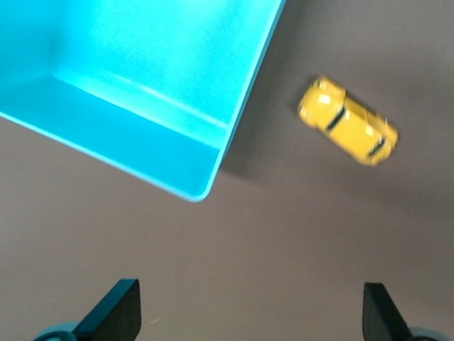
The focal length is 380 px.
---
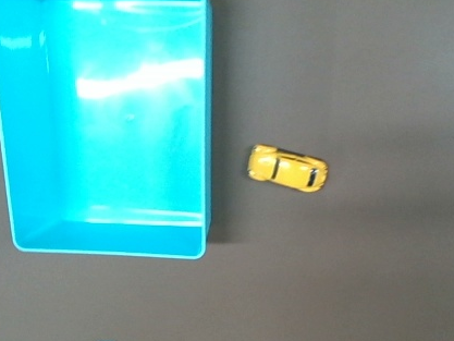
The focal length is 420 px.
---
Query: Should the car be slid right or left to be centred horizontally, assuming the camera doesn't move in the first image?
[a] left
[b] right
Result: a
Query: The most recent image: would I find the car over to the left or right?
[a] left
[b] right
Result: b
